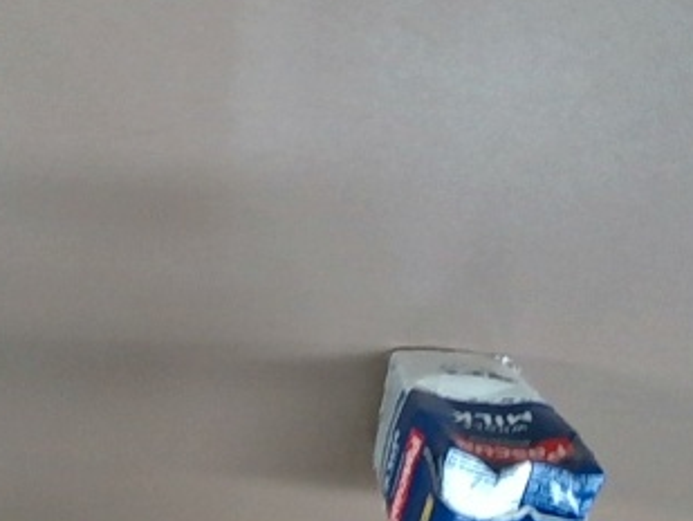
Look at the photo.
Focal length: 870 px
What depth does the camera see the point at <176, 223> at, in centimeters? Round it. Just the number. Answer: 50
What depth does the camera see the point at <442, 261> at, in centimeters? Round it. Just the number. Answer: 51
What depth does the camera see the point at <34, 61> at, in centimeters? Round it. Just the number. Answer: 49
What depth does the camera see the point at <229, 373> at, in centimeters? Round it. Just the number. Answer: 52
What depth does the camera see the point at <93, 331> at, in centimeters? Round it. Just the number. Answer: 51
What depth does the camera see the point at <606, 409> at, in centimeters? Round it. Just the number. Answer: 53
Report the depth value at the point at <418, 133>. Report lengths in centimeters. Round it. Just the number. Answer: 50
